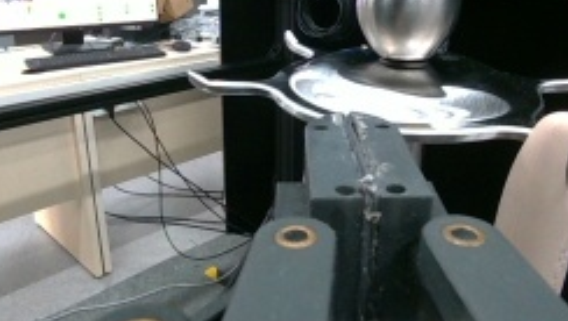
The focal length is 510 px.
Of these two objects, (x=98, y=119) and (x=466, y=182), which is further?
(x=98, y=119)

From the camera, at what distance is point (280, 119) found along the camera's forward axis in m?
1.58

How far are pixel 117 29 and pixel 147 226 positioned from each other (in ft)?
2.62

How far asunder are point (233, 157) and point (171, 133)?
0.32 metres

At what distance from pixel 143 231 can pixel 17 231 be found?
523 mm

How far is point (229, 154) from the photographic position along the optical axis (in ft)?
5.41

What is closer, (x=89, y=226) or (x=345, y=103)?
(x=345, y=103)

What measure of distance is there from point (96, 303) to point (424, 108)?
1.75 m

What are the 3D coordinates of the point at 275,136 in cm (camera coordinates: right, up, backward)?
(-2.4, 8.0, -162.1)

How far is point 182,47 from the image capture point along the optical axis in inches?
73.57

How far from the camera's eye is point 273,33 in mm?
1480

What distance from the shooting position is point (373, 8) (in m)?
0.15

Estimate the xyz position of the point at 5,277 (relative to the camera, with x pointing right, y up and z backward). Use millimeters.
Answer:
(-965, -405, -1833)

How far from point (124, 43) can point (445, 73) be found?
192.9cm

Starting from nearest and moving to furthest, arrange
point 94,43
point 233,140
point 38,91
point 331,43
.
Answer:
point 38,91 < point 331,43 < point 233,140 < point 94,43

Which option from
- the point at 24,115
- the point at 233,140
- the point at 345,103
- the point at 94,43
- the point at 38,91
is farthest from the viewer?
the point at 94,43

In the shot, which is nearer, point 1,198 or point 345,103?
point 345,103

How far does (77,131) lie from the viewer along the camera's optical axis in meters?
1.59

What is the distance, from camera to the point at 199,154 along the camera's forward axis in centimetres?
195.3

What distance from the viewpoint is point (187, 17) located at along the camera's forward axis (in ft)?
6.91

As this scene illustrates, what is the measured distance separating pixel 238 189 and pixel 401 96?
1.60 m

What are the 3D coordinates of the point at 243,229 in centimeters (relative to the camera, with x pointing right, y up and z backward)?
(-14.0, -23.7, -180.8)

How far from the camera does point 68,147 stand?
1596 millimetres
